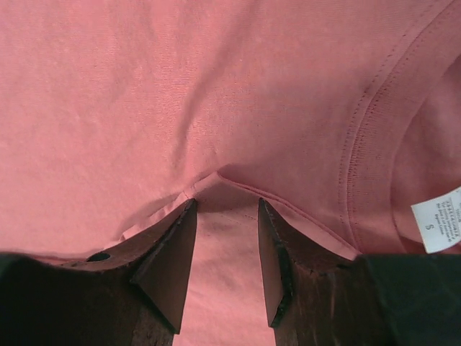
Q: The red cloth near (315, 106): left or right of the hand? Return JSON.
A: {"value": "right"}
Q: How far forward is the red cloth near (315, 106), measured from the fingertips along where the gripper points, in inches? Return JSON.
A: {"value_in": 1.1}
